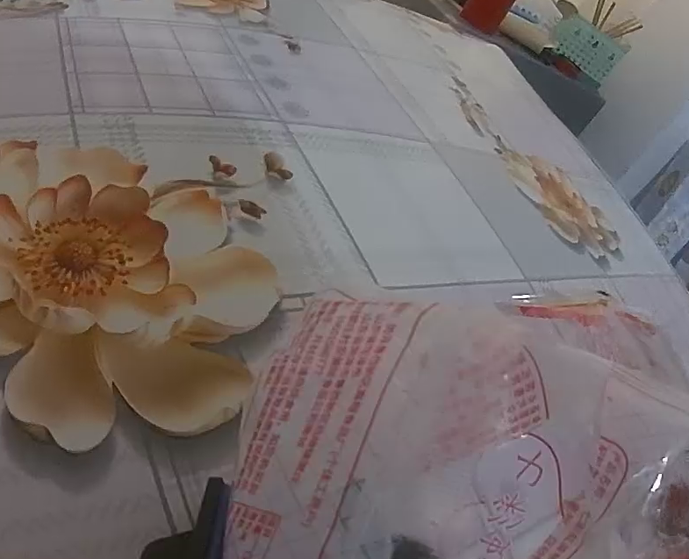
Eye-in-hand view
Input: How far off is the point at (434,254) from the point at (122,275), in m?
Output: 0.131
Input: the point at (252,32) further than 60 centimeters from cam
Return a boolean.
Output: false
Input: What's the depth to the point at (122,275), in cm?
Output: 15.1
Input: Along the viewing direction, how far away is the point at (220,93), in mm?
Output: 239
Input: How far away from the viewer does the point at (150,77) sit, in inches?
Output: 8.9
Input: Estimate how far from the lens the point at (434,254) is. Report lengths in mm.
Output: 230
